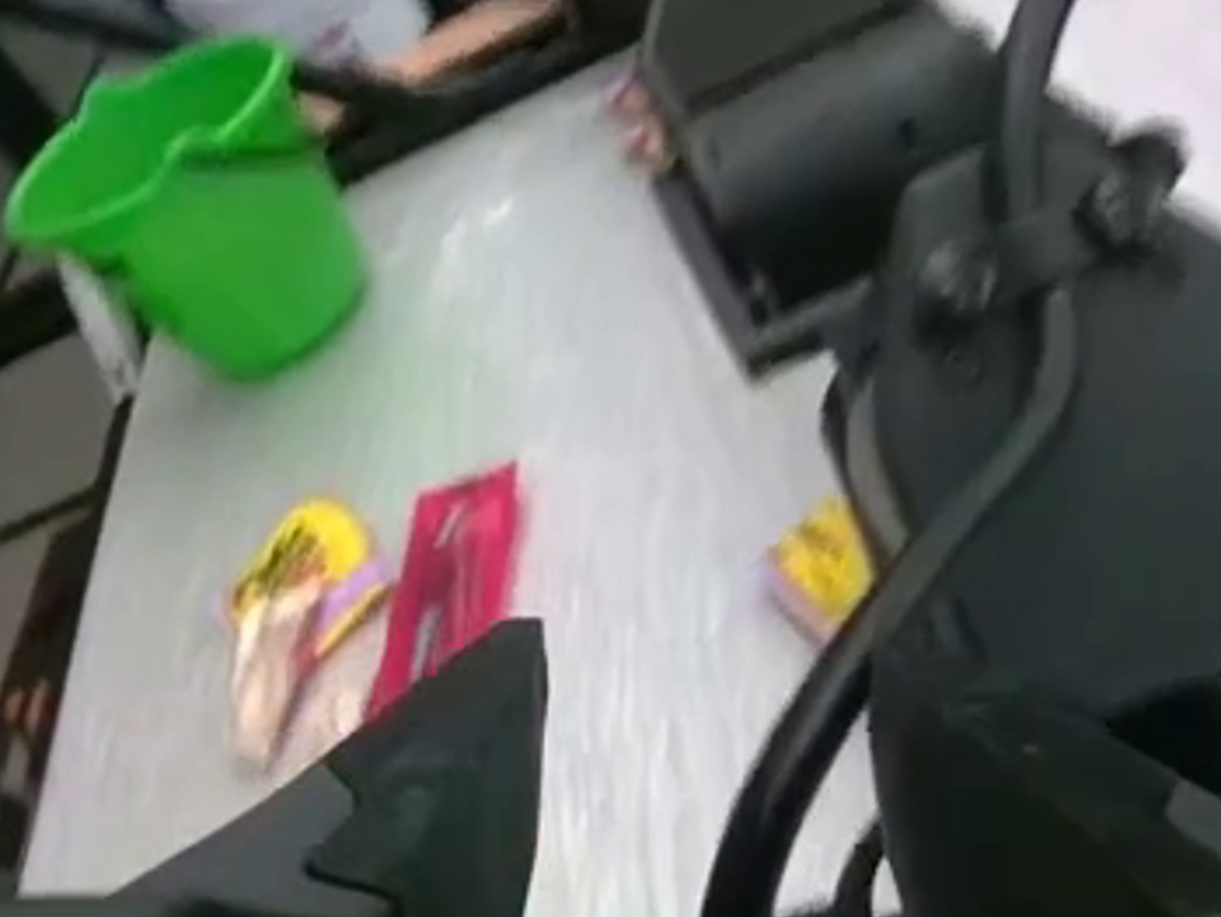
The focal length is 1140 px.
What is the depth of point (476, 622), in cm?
43.8
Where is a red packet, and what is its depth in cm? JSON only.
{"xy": [451, 590], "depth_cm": 45.4}
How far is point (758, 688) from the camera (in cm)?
37.5
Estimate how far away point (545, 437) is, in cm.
50.2
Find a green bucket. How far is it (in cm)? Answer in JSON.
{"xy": [179, 193], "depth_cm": 52.1}
